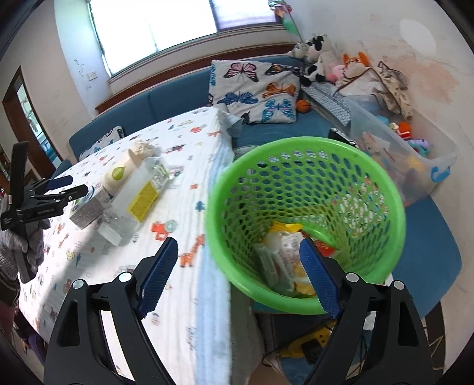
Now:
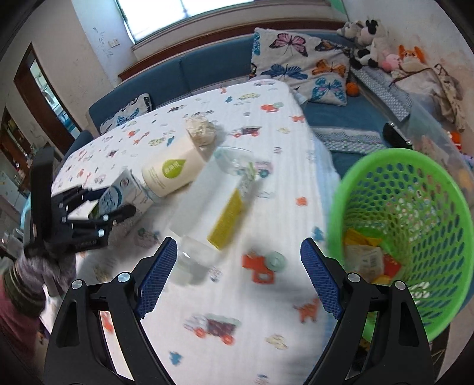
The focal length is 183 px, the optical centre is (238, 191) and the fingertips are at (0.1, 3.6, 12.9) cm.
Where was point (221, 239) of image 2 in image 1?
[140, 215]
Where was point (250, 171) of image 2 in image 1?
[162, 170]
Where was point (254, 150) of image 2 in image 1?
[175, 160]
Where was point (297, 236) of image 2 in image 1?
[186, 208]
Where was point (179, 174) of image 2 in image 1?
[122, 177]
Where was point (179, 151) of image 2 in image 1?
[122, 162]
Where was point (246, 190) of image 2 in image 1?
[161, 184]
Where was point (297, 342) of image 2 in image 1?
[178, 283]
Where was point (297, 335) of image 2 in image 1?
[179, 277]
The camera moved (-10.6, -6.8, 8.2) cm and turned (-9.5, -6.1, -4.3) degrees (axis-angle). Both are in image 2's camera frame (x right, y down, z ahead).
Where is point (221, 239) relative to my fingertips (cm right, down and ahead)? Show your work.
Match in image 1: (140, 215)
Lens distortion: significant, but it mostly cancels in the depth
Corrected for the turn = (140, 215) rotated by (9.5, 6.1, 4.3) degrees = (164, 178)
Parallax in y = 178 - 239 = -61 px
Pixels from centre = 178 - 191 = -13 px
Depth = (focal length · move down - pixels from centre · move ahead) / parallax = (183 · (-6.8) - (-13) · 8.2) / (-61) = (-1244.4 - (-106.6)) / (-61) = -1137.8 / (-61) = 18.7 cm
Right of the camera ≈ -1.7 cm
Down from the camera ≈ 5.1 cm
Offset = (right, down, depth) - fingertips = (-1.7, 5.1, 18.7) - (0.1, 3.6, 12.9) = (-1.8, 1.5, 5.8) cm
Between the fingers? no
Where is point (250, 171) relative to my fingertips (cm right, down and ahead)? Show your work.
Match in image 1: (162, 170)
Lens distortion: too large to triangulate
Depth by eye ≈ 20.8 cm
Right of the camera = (x - centre x) · depth / focal length = (250 - 238) · 20.8 / 183 = 1.4 cm
Down from the camera = (y - centre y) · depth / focal length = (171 - 191) · 20.8 / 183 = -2.3 cm
Offset = (right, down, depth) - fingertips = (1.4, -2.3, 20.8) - (0.1, 3.6, 12.9) = (1.3, -5.9, 7.9) cm
Between the fingers? no
